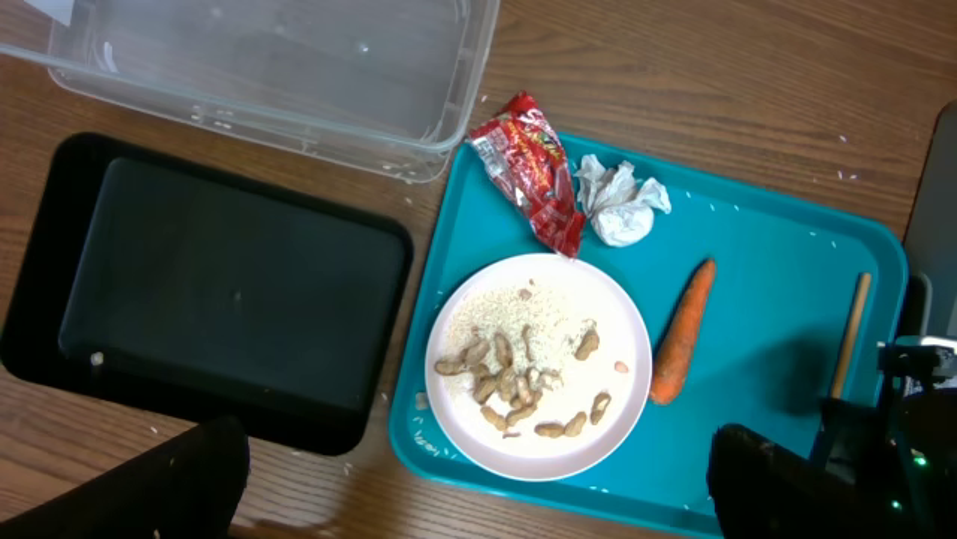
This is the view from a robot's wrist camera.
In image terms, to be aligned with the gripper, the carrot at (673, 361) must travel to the left.
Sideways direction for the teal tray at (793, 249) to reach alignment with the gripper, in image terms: left.
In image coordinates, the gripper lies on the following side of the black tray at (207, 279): right.
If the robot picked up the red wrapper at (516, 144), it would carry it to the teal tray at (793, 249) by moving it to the right in the frame.
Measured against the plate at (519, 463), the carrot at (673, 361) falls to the right in the image.
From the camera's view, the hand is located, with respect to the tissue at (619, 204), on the left.
